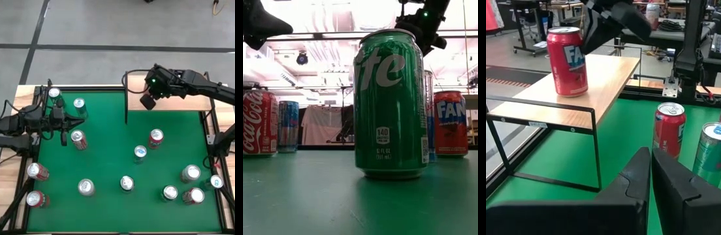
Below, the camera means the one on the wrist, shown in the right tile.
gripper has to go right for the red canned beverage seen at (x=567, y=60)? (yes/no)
no
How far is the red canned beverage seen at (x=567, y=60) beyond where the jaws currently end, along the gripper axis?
Still 11.3 inches.
